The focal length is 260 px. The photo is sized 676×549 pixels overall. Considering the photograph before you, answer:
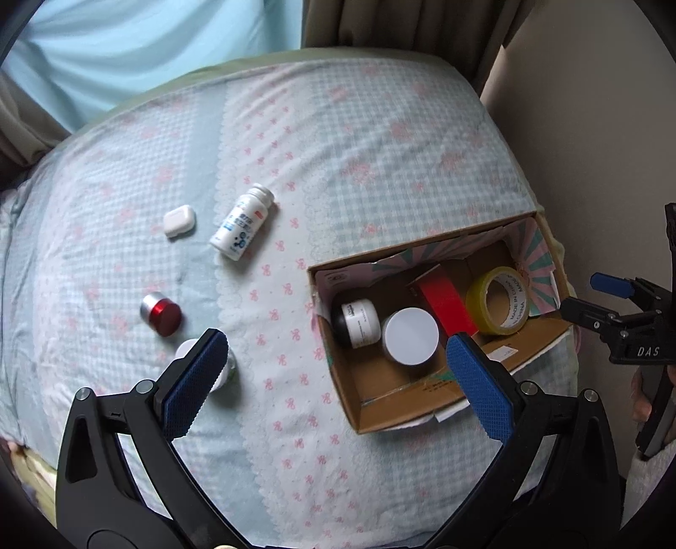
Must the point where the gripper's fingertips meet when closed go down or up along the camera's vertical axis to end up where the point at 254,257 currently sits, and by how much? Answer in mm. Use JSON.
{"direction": "up", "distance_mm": 37}

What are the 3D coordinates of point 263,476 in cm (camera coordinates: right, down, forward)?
(-10.5, 30.4, 25.7)

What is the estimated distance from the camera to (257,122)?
16.50 inches

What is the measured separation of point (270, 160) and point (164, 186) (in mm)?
203

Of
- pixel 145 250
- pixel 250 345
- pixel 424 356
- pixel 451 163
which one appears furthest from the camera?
pixel 451 163

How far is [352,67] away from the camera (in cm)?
46.7

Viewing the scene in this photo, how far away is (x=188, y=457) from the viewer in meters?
0.25

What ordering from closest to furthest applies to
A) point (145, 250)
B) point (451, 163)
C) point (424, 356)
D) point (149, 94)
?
point (424, 356) → point (145, 250) → point (451, 163) → point (149, 94)

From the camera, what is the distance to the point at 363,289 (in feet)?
1.11

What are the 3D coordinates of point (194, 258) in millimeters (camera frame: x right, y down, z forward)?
(-216, -1, 348)

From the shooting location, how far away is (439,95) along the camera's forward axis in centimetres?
46.0

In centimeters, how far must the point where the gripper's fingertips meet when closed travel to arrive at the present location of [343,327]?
15.4

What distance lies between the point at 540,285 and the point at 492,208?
6.14 inches

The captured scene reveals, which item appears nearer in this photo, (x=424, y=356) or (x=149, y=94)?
(x=424, y=356)

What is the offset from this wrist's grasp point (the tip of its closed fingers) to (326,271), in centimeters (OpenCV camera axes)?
(-1.2, -2.2, 13.2)

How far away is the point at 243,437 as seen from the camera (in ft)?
0.91

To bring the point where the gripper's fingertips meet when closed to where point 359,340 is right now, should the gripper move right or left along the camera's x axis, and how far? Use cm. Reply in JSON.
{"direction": "right", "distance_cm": 2.3}

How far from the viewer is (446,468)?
25.9 centimetres

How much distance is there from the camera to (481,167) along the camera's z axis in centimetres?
40.4

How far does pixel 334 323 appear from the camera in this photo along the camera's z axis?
0.29m

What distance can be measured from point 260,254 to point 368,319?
17.5 cm

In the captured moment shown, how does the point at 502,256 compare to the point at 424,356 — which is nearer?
the point at 424,356

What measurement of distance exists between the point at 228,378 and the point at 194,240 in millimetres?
211

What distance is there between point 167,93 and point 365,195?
1.814 feet

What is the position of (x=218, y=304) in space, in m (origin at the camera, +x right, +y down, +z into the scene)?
(-0.168, 0.064, 0.333)

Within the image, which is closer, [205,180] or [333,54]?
[205,180]

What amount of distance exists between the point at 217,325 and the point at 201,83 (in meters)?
0.54
